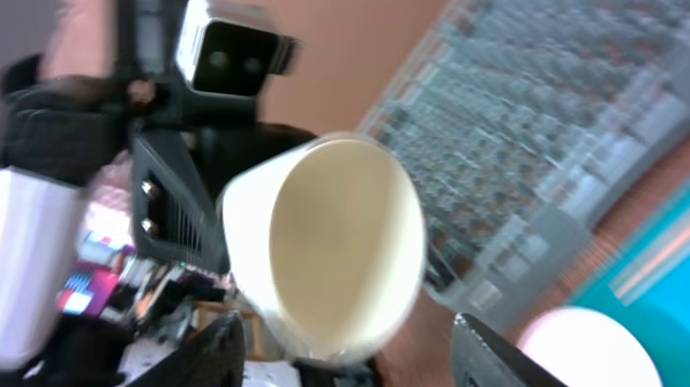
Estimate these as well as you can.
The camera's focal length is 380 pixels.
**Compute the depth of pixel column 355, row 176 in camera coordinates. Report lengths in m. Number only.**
0.144

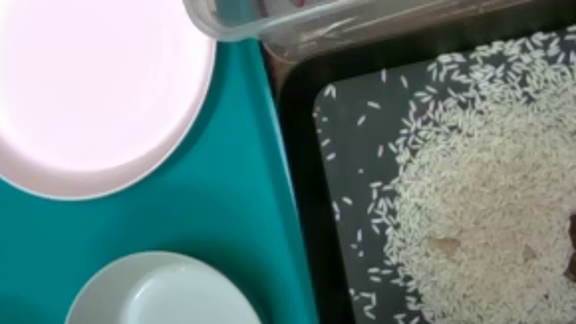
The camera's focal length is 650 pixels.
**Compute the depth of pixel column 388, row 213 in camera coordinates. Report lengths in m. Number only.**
0.353

